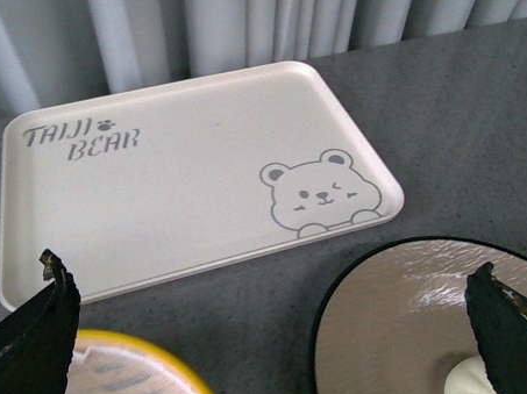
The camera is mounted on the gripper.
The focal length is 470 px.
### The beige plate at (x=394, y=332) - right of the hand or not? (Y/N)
Y

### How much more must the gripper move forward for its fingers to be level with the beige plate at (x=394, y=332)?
The approach-axis offset between the TCP and the beige plate at (x=394, y=332) is 16.6 cm.

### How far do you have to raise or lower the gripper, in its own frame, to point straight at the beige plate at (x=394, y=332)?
The TCP, moving up or down in the gripper's own frame to center on the beige plate at (x=394, y=332), needs to go 19.2 cm down.

